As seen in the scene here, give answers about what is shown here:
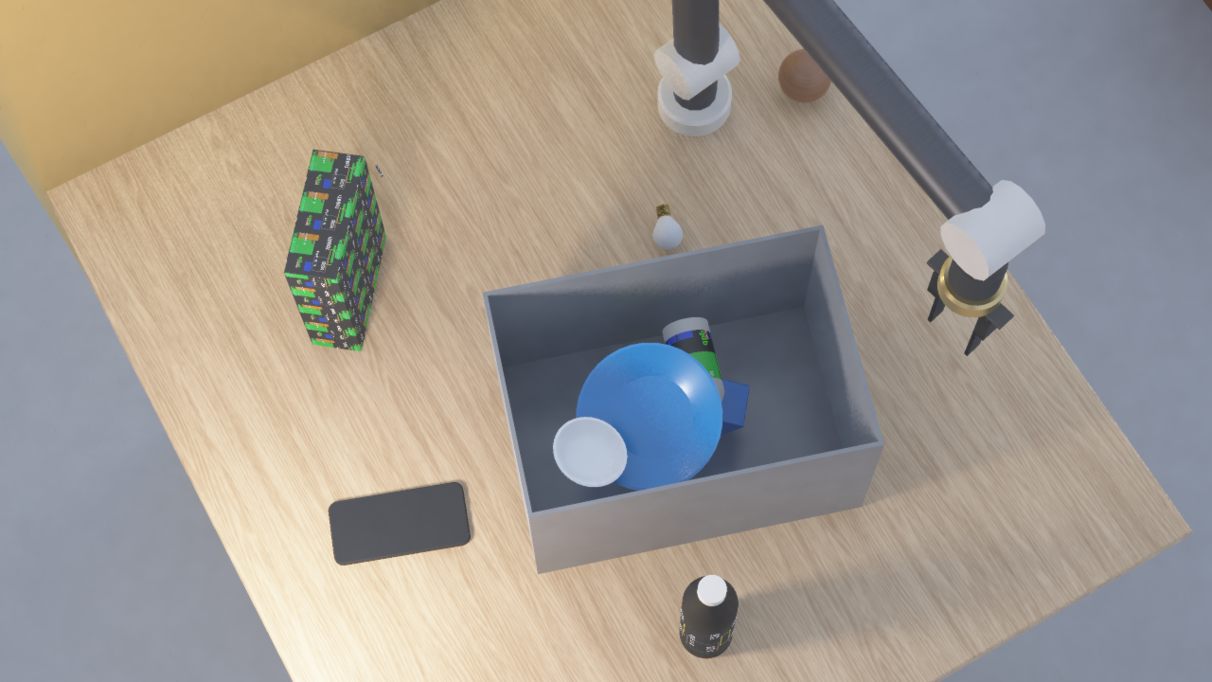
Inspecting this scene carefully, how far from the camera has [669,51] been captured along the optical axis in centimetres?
234.4

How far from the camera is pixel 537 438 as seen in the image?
7.611 feet

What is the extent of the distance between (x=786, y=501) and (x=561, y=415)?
296 mm

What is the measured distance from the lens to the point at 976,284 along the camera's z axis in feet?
6.705

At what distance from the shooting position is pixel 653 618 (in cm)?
224.1

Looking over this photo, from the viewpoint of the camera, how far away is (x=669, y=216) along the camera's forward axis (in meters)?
2.401

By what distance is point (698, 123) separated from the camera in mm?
2438

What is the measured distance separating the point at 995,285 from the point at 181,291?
0.977 meters

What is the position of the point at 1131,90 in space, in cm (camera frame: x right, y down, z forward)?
(91.6, -43.6, 346.5)

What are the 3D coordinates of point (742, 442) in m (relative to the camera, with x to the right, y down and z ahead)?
(0.159, 0.118, 2.315)

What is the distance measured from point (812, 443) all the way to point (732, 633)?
0.852 ft

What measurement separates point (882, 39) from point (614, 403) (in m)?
1.535

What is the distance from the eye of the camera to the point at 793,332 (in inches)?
93.15

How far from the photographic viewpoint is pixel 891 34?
3512mm

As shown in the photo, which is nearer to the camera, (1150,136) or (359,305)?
(359,305)

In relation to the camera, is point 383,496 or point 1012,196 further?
point 383,496
